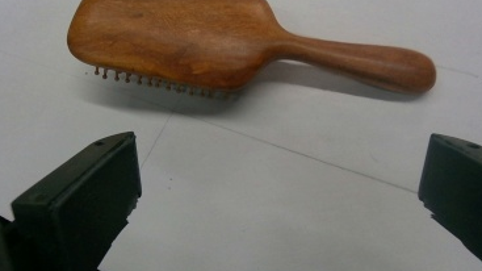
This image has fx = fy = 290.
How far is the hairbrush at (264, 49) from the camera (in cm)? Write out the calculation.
Physical span ≈ 23.6 cm
Endpoints: (73, 14), (435, 81)
Span in pixels = sqrt((435 - 73)^2 + (81 - 14)^2) = 368 px
Depth = focal length * physical span / span in pixels = 290 * 23.6 / 368 = 18.6 cm
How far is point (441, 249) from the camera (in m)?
0.153
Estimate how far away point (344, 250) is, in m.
0.159
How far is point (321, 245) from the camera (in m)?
0.161
